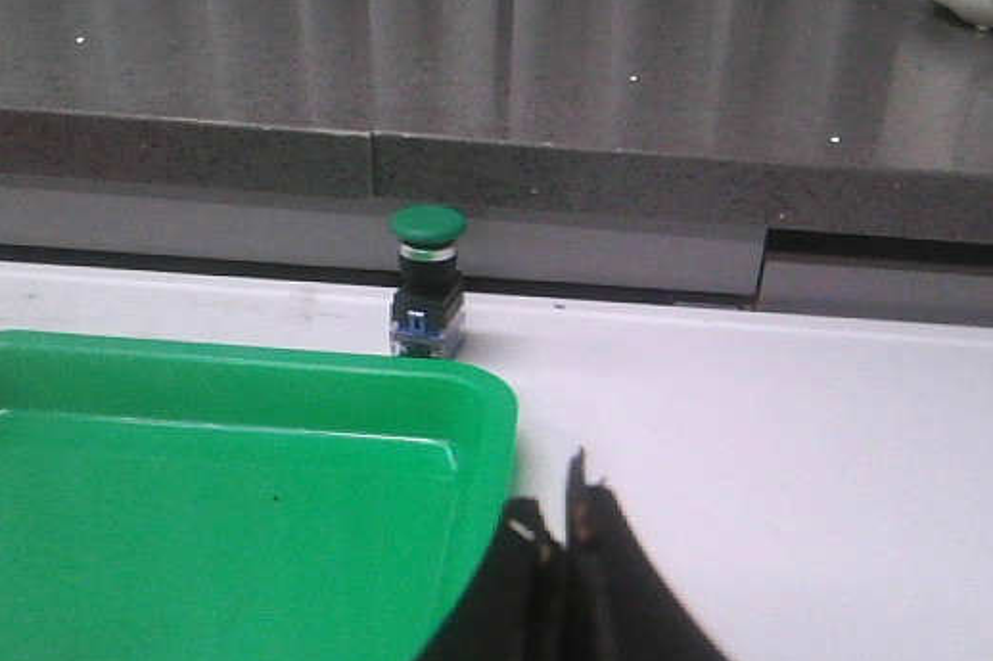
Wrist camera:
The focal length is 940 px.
What forward advance puts the fingertips level with the green button located at <430, 278>?
Options: 34cm | 16cm

34cm

What lateral correction lines the TCP up with the green button located at <430, 278>?
Options: left: 6cm | right: 6cm

left: 6cm

